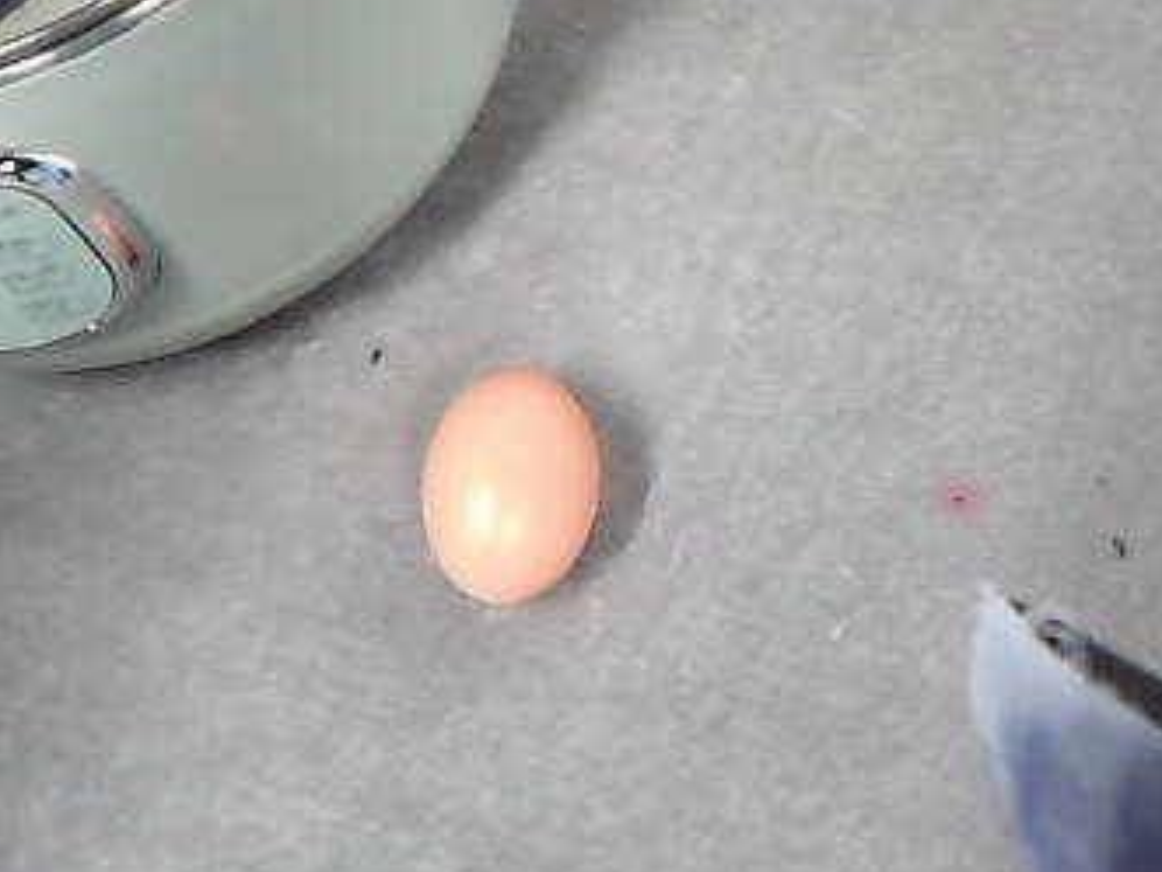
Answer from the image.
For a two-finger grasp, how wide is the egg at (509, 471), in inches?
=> My estimate is 1.7 in.
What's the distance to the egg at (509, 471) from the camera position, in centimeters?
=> Roughly 37.2 cm.
